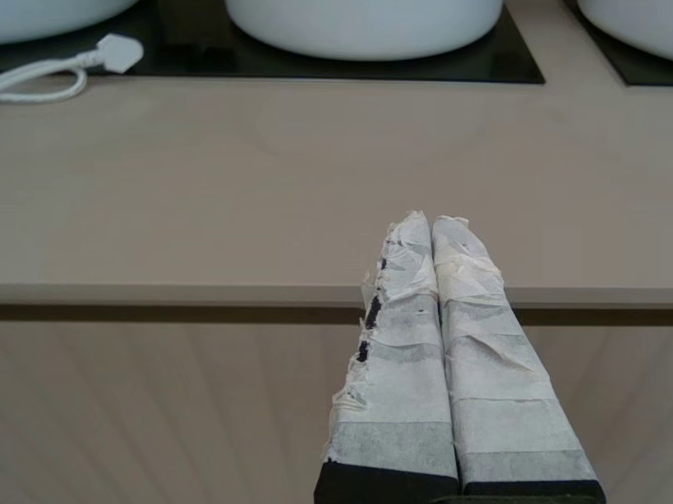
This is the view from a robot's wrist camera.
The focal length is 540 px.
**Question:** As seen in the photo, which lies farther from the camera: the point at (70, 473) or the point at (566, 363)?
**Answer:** the point at (70, 473)

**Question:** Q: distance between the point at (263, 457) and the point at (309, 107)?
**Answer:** around 310 millimeters

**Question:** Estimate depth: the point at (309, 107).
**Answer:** around 478 millimeters

